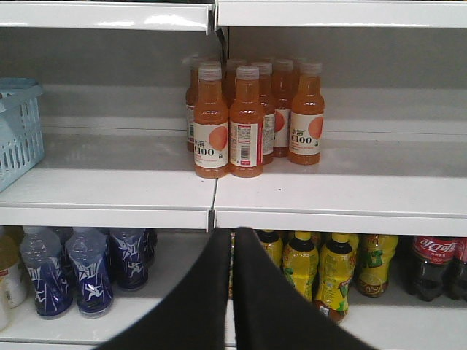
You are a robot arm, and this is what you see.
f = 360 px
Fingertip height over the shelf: 0.22 metres.
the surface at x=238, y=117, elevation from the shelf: 0.11 metres.
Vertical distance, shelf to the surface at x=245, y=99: 0.14 metres.
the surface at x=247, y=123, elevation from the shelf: 0.11 metres.
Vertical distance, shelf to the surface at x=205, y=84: 0.17 metres.
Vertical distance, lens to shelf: 0.30 metres.
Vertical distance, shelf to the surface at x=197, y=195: 0.00 metres.
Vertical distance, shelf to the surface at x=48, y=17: 0.28 metres.
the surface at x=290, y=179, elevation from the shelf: 0.00 metres.
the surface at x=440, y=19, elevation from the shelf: 0.28 metres.
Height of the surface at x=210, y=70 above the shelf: 0.19 metres.
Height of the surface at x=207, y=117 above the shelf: 0.12 metres.
